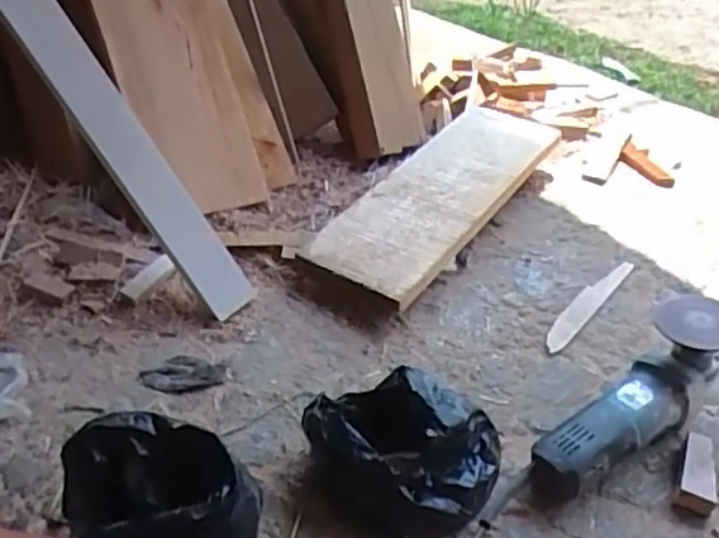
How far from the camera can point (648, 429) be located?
2.410 feet

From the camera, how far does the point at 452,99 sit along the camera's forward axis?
1.348 m

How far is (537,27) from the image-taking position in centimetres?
205.8

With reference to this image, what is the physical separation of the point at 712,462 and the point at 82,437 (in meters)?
0.598

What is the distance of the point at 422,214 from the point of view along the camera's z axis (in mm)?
1019

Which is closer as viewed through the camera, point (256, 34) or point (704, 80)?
point (256, 34)

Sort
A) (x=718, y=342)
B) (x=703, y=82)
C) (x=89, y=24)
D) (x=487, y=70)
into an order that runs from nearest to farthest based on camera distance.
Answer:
1. (x=718, y=342)
2. (x=89, y=24)
3. (x=487, y=70)
4. (x=703, y=82)

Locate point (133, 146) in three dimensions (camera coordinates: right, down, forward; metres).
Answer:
(-0.264, -0.143, 0.857)

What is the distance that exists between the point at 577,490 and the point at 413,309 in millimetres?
308

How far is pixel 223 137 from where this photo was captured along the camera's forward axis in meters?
1.080

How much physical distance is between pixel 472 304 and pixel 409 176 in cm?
23.5

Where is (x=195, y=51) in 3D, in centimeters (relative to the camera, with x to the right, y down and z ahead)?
(-23.9, -31.8, 107.1)

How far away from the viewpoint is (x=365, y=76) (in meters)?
1.234

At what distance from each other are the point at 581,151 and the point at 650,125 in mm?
195

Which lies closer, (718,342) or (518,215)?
(718,342)

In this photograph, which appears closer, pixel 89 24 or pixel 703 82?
pixel 89 24

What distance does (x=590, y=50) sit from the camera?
197.6cm

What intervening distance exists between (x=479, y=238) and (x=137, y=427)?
0.591m

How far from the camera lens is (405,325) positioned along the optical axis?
2.985 ft

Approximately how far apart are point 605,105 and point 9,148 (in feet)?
3.546

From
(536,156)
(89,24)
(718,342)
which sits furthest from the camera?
(536,156)

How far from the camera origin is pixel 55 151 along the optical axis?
41.04 inches

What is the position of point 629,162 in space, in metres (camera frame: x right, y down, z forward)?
(0.464, -0.182, 1.262)
